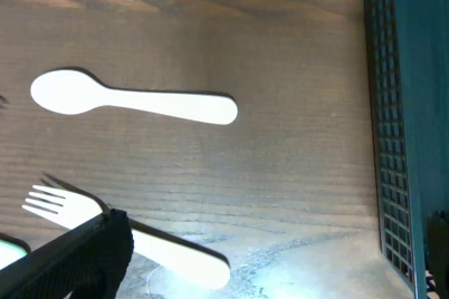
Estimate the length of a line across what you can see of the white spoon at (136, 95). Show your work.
Real span ≈ 15.9 cm
Endpoints: (30, 89), (234, 102)
Span in pixels = √((234 − 30)² + (102 − 89)²) = 204 px
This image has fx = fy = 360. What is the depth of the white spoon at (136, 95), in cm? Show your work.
Depth = focal length × real span / span in pixels = 360 × 15.9 / 204 = 28.1 cm
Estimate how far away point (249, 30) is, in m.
0.309
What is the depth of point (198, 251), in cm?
28.6
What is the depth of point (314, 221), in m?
0.302
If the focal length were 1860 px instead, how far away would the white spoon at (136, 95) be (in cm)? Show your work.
Depth = focal length × real span / span in pixels = 1860 × 15.9 / 204 = 145.0 cm
